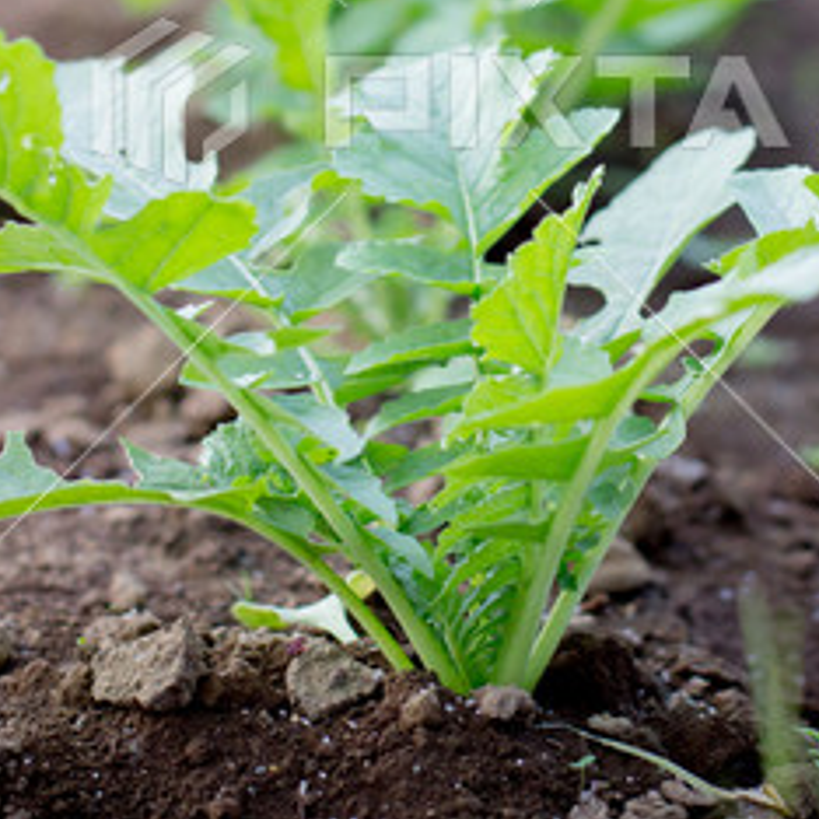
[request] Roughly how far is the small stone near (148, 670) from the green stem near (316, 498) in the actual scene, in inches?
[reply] Approximately 2.6 inches.
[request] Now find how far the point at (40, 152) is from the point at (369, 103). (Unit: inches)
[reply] Approximately 4.0 inches.
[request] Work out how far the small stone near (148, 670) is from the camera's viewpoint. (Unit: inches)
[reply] Approximately 25.6 inches.
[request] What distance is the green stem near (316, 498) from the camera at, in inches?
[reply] Approximately 25.0 inches.
